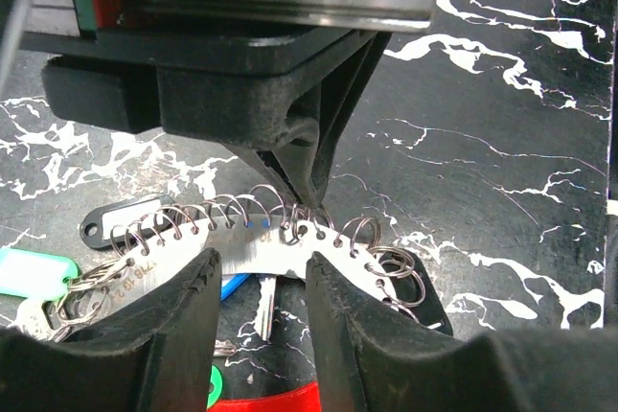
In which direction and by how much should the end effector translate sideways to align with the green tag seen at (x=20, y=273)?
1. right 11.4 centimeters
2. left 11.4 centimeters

2

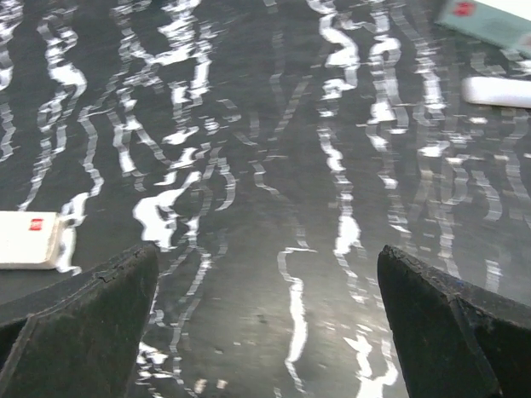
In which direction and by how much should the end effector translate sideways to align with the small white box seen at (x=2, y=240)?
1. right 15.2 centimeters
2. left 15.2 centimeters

2

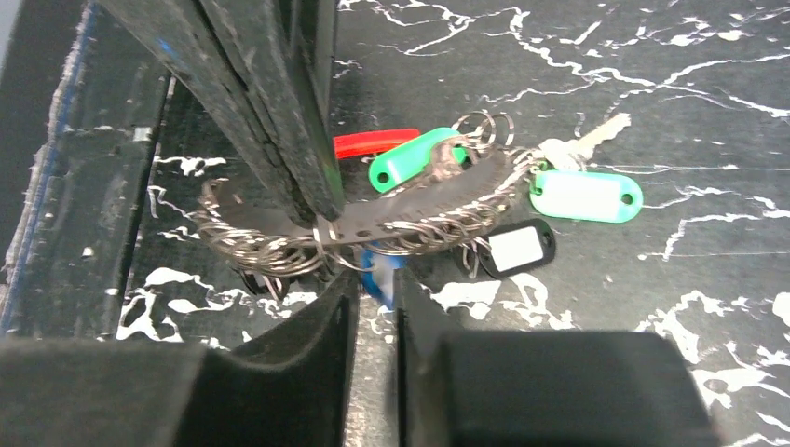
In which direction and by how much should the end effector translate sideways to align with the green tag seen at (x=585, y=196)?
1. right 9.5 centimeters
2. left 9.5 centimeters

1

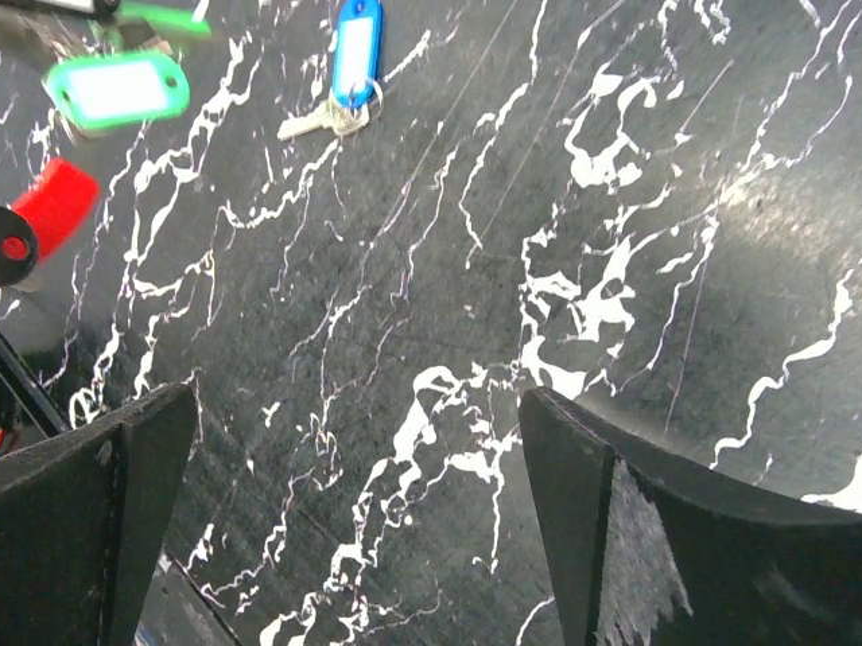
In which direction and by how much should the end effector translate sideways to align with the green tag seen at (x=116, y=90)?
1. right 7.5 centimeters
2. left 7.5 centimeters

2

